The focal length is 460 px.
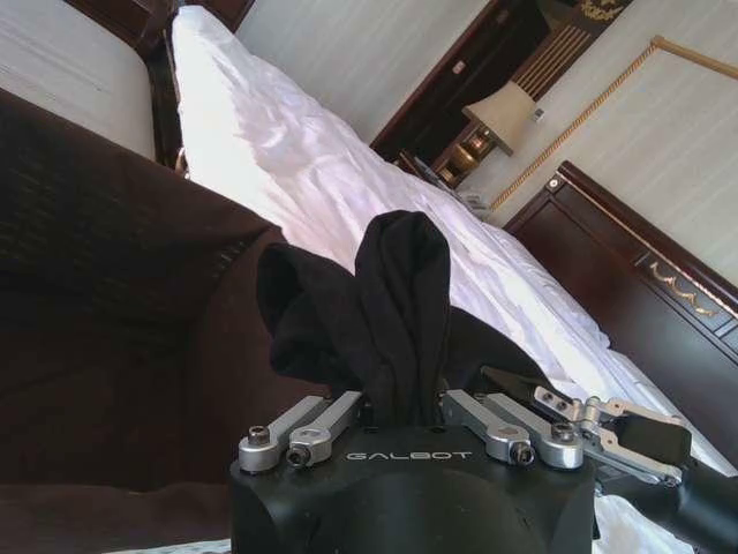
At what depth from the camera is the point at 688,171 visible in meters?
2.18

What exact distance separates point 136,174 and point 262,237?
0.413ft

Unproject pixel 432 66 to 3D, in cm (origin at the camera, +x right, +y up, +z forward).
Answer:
(51.3, 180.0, 373.8)

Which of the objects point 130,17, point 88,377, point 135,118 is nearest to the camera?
point 88,377

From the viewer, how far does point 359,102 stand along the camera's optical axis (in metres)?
3.72

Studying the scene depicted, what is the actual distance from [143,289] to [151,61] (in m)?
1.10

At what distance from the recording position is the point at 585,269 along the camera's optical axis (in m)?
2.37

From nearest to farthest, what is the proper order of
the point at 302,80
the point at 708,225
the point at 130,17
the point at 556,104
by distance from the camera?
1. the point at 130,17
2. the point at 708,225
3. the point at 556,104
4. the point at 302,80

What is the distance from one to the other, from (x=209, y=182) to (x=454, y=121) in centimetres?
349.3

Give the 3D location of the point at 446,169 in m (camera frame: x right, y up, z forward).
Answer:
(0.491, 0.745, 2.940)

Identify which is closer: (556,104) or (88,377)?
(88,377)

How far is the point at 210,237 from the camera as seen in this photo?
17.36 inches

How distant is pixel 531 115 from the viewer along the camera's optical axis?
2918 mm

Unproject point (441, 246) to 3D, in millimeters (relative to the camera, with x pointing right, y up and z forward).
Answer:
(29, 16, 191)

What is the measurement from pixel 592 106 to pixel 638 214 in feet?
2.56

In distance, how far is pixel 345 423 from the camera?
144 mm

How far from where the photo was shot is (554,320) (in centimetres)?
139.6

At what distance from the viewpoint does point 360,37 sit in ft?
11.10

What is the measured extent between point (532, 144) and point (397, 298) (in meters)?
2.97

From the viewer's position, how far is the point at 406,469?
0.11 meters

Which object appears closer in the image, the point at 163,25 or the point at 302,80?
the point at 163,25

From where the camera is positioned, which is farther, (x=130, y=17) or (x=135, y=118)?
(x=130, y=17)

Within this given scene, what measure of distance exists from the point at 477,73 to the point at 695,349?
2.78 meters
